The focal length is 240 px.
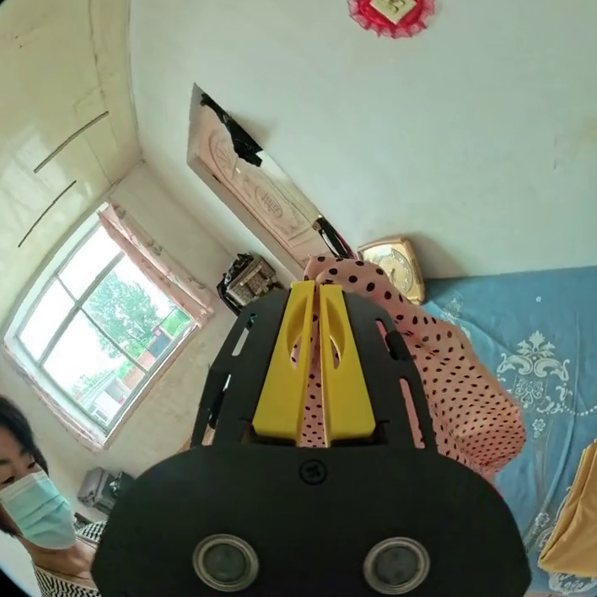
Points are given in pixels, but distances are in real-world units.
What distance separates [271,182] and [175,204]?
7.543 ft

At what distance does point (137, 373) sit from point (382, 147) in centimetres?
416.0

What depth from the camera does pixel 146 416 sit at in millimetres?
2963

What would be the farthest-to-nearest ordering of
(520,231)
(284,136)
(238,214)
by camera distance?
(238,214), (284,136), (520,231)

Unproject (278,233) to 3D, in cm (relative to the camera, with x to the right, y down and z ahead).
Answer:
(-21.9, -69.5, 248.6)

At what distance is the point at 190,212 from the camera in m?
3.329

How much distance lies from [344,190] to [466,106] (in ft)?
2.585

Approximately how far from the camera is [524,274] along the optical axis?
84.2 centimetres

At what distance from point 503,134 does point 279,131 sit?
3.613 ft

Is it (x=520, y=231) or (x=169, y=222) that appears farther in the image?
(x=169, y=222)

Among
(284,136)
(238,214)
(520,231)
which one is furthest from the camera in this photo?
(238,214)

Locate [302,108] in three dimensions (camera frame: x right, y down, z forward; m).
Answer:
(0.002, -0.912, 0.933)

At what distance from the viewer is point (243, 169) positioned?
1.849 meters

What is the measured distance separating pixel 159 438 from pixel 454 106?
4589mm

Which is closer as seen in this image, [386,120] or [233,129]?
[386,120]

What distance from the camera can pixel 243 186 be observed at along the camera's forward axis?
2109 millimetres

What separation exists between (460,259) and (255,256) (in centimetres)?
242.4

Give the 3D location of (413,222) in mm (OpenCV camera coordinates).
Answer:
(589, -394, 1100)

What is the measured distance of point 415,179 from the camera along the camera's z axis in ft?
2.947

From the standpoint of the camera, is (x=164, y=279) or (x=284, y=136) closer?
(x=284, y=136)

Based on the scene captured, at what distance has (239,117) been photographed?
121.9cm

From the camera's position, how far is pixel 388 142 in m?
0.836

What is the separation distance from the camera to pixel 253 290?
2932 millimetres
